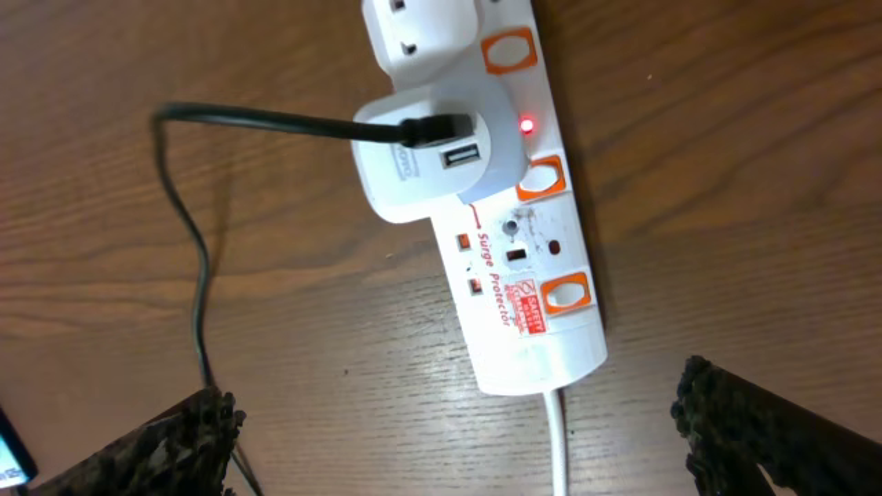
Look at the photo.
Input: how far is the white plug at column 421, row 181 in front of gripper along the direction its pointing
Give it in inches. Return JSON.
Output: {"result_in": 3.7}
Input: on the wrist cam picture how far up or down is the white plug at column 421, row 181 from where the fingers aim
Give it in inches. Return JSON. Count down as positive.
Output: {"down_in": -0.9}
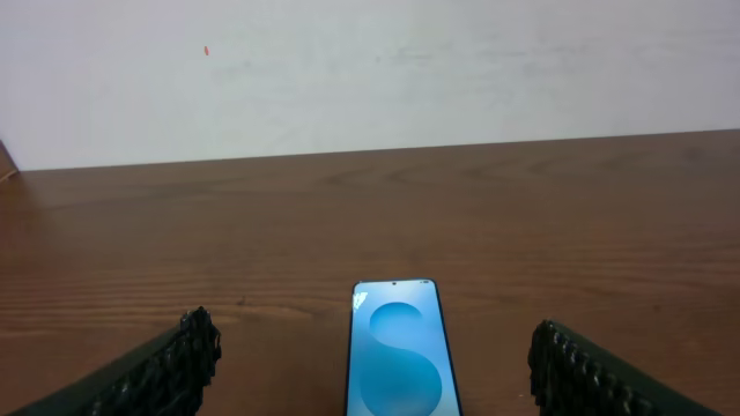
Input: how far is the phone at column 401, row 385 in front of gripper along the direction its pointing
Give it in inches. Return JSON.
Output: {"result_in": 4.1}
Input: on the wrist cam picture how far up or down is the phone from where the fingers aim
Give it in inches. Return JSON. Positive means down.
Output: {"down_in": 5.7}
